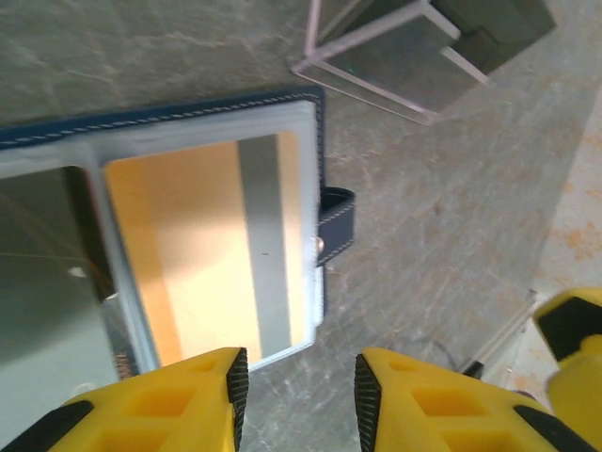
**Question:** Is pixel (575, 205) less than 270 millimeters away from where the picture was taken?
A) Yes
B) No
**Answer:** B) No

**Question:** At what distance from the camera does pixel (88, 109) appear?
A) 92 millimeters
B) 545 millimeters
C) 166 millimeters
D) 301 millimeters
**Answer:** A) 92 millimeters

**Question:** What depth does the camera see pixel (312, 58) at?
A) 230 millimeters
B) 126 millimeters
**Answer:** B) 126 millimeters

